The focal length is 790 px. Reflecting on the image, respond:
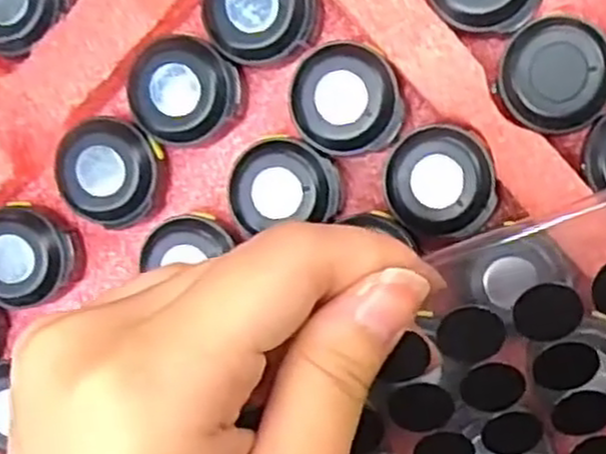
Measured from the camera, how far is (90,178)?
22.6 centimetres

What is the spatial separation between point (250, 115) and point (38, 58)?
0.193 feet

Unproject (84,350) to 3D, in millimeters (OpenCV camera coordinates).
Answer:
(-33, 19, 125)

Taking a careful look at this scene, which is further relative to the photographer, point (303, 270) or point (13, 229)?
point (13, 229)

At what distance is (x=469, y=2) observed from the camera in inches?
7.78

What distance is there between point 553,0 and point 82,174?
13.5 centimetres

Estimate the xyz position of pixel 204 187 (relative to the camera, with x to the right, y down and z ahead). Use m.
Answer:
(-0.028, -0.011, 0.233)

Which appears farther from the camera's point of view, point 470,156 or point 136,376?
point 470,156

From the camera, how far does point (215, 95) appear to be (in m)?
0.217

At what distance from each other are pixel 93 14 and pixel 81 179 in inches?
1.74

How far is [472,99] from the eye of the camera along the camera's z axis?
19.9cm

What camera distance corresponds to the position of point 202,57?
21.8 cm

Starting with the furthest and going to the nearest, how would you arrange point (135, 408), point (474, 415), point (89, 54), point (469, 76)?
point (89, 54), point (469, 76), point (474, 415), point (135, 408)

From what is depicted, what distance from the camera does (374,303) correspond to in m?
0.144

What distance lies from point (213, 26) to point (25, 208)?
0.247ft

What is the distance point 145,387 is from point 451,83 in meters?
0.118

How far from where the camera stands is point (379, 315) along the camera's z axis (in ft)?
0.476

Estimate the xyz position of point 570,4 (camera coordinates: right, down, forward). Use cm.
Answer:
(7.0, -5.8, 20.3)

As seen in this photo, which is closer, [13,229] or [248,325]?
[248,325]

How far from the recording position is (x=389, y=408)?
0.166 m

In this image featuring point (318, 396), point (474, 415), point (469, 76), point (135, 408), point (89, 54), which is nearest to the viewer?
point (135, 408)

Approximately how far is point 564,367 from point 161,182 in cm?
12.4

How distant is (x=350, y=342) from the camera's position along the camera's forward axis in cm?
14.3
